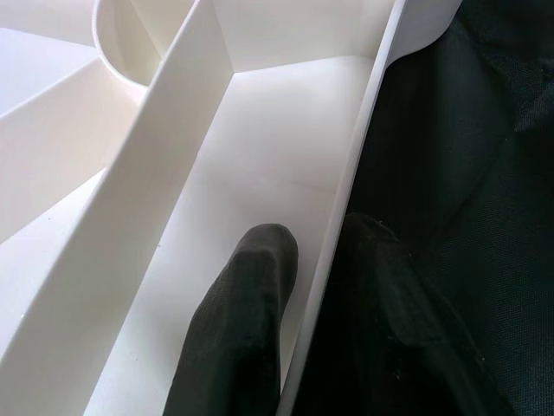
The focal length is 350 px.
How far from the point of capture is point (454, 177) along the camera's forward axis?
114 millimetres

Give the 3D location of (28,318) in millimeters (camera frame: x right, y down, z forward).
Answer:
(-55, 24, 77)

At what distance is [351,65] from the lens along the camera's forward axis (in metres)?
0.131

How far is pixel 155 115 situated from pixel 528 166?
0.390ft

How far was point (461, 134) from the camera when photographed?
12.0cm

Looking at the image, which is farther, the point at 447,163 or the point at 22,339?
the point at 447,163

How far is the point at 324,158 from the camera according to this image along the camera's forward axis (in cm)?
13.1

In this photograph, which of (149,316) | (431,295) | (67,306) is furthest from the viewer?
(149,316)

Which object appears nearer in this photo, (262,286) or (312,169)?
(262,286)

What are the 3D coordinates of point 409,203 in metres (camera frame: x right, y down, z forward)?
(0.042, -0.002, 0.114)

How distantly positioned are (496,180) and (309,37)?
0.081 meters

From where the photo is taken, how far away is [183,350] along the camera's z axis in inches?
2.49

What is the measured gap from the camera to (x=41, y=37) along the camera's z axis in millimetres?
187

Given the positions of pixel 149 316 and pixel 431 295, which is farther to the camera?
pixel 149 316

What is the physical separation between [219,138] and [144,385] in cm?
8.7

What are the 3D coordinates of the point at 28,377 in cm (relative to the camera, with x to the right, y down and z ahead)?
(-5.8, 3.9, 8.0)

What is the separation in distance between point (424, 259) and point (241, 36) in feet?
0.335

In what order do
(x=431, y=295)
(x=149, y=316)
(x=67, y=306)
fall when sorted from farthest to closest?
(x=149, y=316), (x=67, y=306), (x=431, y=295)

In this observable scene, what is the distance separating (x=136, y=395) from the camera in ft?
0.344

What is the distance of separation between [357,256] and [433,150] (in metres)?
0.063

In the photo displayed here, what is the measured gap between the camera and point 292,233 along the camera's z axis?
0.385 feet

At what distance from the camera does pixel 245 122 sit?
135mm

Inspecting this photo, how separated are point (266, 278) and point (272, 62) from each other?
0.105 metres
